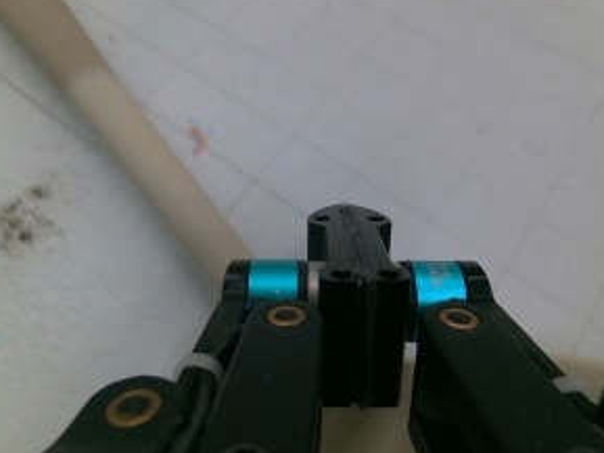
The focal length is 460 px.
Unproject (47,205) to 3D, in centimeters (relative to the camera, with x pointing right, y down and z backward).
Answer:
(-7.5, -0.6, -13.3)

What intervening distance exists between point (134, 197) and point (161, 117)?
0.03m

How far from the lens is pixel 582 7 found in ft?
0.52

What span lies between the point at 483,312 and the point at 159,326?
0.273 feet

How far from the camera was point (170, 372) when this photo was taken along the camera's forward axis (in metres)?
0.11

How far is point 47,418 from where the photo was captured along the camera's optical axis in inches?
4.37

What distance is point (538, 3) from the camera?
0.16 metres

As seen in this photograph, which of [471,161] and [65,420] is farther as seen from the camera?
[471,161]

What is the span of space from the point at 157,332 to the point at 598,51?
166 millimetres

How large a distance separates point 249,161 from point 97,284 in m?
0.06

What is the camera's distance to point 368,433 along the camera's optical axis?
91mm

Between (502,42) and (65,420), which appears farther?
(502,42)

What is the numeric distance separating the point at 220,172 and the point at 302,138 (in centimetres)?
2.7

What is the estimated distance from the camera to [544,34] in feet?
0.51

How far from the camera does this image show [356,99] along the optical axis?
145 mm

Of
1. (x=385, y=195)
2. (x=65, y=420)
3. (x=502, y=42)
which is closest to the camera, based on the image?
(x=65, y=420)

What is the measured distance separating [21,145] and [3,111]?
1.6cm

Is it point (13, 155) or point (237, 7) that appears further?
point (237, 7)

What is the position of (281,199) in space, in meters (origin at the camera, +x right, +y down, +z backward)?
(-0.006, -0.008, -0.132)

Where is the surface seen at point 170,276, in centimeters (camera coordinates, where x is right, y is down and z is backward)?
(-3.6, 1.4, -12.3)

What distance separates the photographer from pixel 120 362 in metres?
0.12

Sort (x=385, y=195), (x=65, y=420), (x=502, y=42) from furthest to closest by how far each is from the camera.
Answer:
(x=502, y=42) > (x=385, y=195) > (x=65, y=420)

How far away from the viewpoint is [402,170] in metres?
0.14
